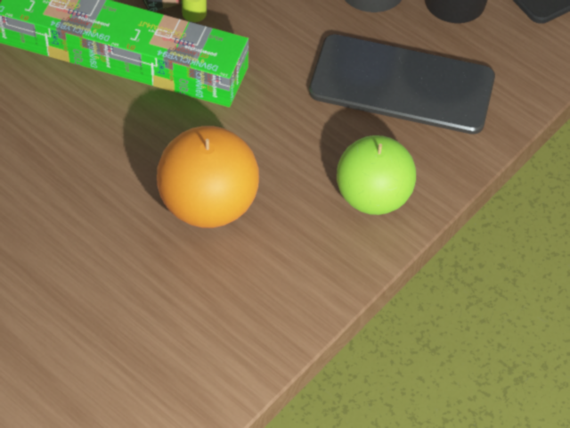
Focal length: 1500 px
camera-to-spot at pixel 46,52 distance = 4.2 ft
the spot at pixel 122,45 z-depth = 4.0 ft
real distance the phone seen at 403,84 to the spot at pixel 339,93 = 0.2 ft
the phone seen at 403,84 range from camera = 4.1 ft
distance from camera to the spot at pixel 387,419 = 6.0 ft
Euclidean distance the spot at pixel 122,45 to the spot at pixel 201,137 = 0.5 ft
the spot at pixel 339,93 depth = 4.1 ft
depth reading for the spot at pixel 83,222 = 3.9 ft
